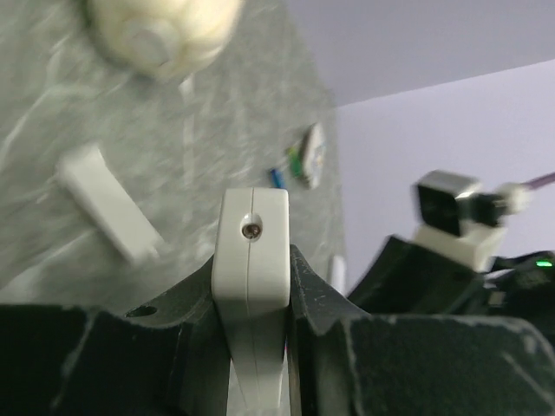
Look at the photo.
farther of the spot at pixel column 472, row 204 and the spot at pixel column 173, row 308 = The spot at pixel column 472, row 204
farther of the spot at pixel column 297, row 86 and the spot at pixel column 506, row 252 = The spot at pixel column 506, row 252
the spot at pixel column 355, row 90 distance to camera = 0.854m
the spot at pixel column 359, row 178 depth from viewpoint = 0.858m
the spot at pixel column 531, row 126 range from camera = 0.733m
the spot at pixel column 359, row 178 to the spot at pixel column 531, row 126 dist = 0.383m
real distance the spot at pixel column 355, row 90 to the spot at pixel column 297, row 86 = 0.338m
